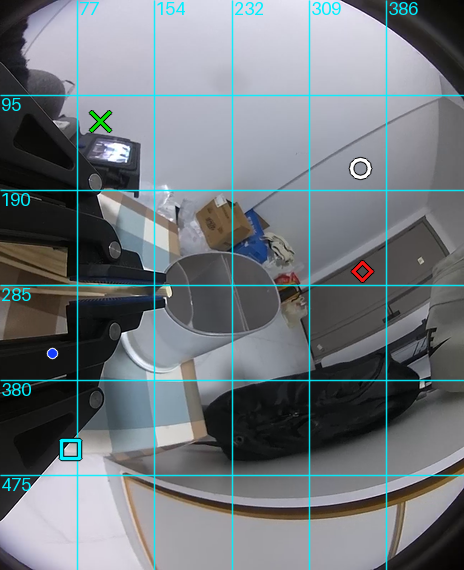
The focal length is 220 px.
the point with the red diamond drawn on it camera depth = 82.1 inches
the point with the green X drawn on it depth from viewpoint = 27.8 inches
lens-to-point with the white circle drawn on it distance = 46.3 inches
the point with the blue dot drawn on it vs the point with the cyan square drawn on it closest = the point with the blue dot drawn on it
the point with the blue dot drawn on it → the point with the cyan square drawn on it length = 7.9 inches
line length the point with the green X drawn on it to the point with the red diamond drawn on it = 105.2 inches
